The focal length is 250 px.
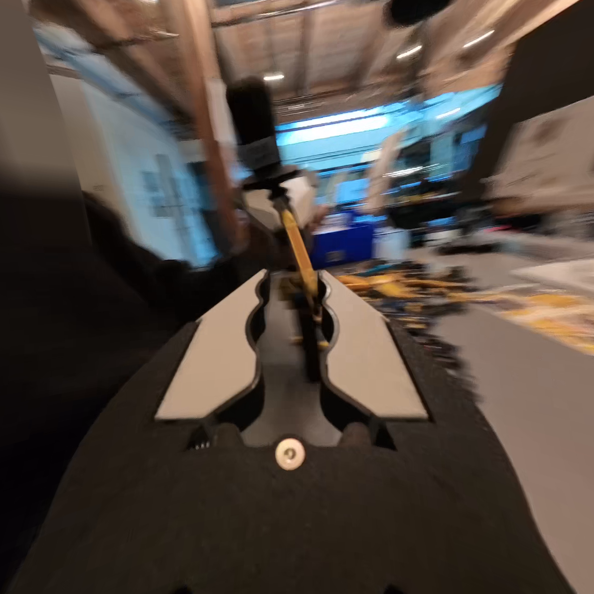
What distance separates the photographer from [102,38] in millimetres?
3040

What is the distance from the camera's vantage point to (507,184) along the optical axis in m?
0.42

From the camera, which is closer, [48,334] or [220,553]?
[220,553]

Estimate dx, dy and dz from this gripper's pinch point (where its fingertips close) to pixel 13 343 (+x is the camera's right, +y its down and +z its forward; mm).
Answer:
(-233, 53, 52)

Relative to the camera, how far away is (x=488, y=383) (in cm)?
23.5

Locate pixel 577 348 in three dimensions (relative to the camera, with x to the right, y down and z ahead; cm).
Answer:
(29.3, 5.4, 26.1)

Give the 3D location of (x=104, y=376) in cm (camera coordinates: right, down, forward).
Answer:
(-19.7, 8.2, 25.6)

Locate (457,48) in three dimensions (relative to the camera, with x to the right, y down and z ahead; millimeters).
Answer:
(3065, -4759, 4771)

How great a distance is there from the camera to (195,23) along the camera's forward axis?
169.6 centimetres

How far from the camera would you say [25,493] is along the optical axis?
0.19 metres

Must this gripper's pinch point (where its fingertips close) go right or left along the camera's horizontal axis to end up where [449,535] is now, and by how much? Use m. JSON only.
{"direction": "right", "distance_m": 0.026}

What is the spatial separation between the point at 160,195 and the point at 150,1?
8.464 ft

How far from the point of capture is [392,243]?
0.95 meters

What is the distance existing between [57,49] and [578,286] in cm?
487.5

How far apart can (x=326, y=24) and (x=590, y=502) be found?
5.44 metres

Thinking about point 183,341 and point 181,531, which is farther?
point 183,341

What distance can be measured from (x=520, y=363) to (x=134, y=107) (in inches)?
240.13

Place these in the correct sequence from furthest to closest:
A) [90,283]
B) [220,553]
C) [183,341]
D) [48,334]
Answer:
[90,283]
[48,334]
[183,341]
[220,553]

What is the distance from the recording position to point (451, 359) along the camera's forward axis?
10.45 inches

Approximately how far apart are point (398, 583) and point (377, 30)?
600.4 centimetres

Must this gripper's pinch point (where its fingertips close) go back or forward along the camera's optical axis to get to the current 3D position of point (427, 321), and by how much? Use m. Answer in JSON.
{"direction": "forward", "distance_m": 0.202}

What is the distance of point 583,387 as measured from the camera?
21.4 cm

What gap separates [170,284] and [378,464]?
0.42m

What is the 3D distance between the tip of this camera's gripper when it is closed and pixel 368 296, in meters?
0.35

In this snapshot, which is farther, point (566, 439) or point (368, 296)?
point (368, 296)

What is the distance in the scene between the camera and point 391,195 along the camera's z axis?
187.5 cm

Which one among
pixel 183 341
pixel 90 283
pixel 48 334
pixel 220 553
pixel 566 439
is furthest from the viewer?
pixel 90 283
